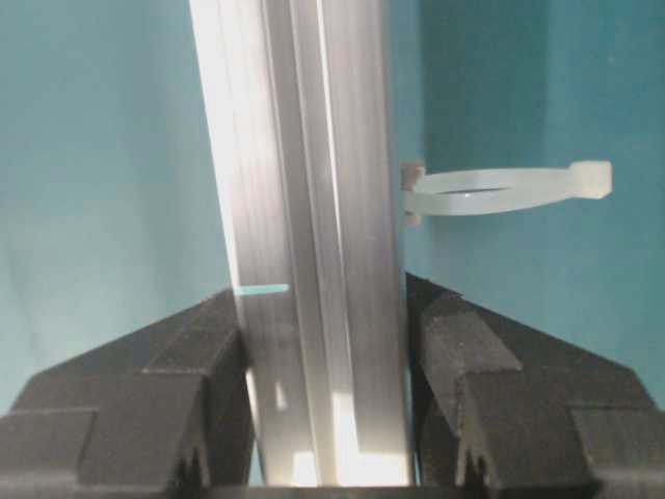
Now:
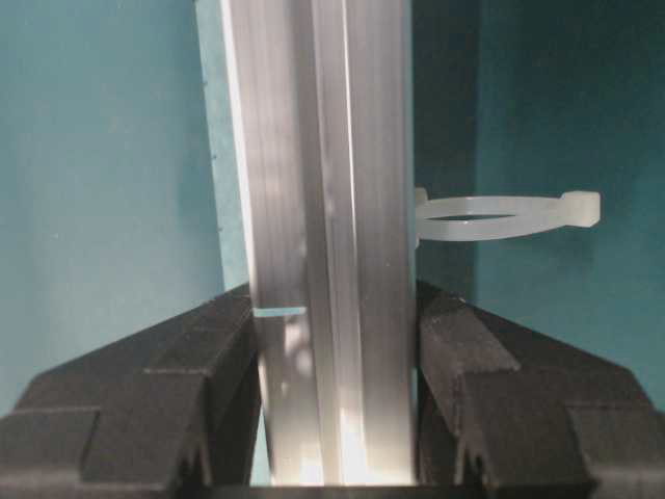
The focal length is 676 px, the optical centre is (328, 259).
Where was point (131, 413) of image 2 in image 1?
on the gripper
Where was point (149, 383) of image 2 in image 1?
on the gripper
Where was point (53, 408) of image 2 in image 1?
on the gripper
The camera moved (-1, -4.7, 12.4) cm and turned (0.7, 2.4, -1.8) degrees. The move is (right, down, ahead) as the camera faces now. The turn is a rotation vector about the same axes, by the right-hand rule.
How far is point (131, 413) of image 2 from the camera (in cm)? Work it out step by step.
In image 1: it moves with the camera, so can't triangulate
Estimated depth: about 7.7 cm
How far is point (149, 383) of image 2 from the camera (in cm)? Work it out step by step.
In image 1: it moves with the camera, so can't triangulate
Estimated depth: about 8.2 cm
